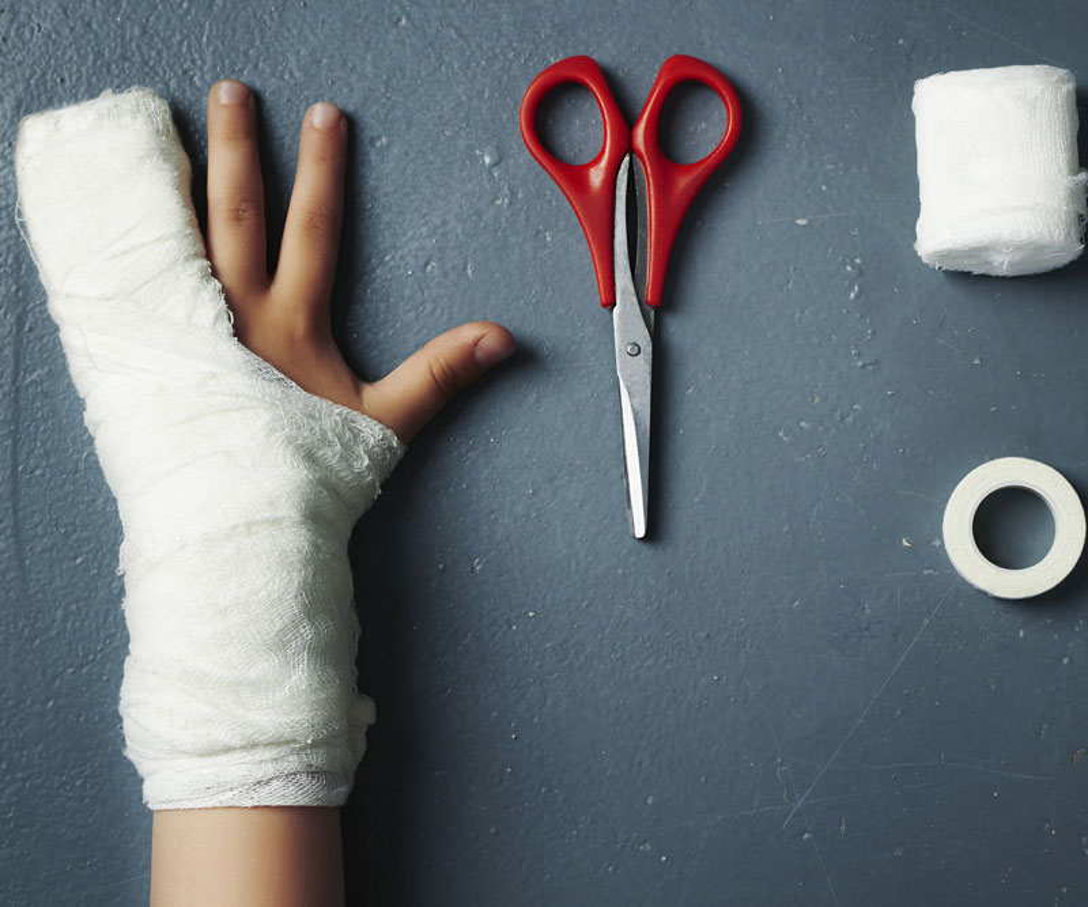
### Tell me the distance from the viewpoint to the scissors. Measure in cm. Don't use digits.
forty-six centimetres

### I'm checking: point column 634, row 639 further than 25 centimetres from the camera?
yes

### How far from the camera would you say point column 274, row 121 is in cm? Don't use digits.
forty-seven centimetres

### Range to point column 174, row 552 in cm? Don't use digits.
forty-two centimetres

### Tell me the distance between the scissors at column 611, row 226 and point column 770, row 222. Measure in cm. Don't use digits.
five centimetres

### depth from camera for point column 770, row 222
Measure in cm. Don't use digits.
forty-seven centimetres

### Based on this photo, what's the distance between point column 274, row 121 and point column 174, row 552 in cm? Don't use digits.
thirteen centimetres

